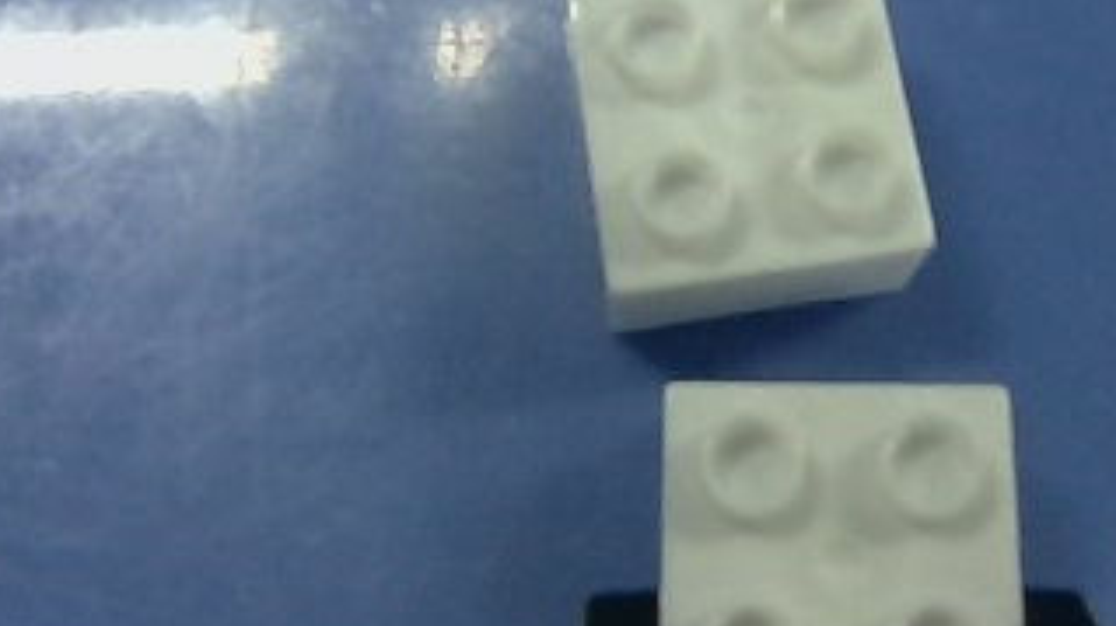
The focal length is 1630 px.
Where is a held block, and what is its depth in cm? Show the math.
Position in the image: (844, 571)
Edges: (662, 571), (1019, 571)
Apparent span = 1019 - 662 = 357 px
Physical span ≈ 3.1 cm
Depth = focal length · physical span / apparent span = 1630 · 3.1 / 357 = 14.2 cm
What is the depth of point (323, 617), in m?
0.160
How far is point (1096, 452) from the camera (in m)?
0.170
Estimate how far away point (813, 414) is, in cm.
14.8
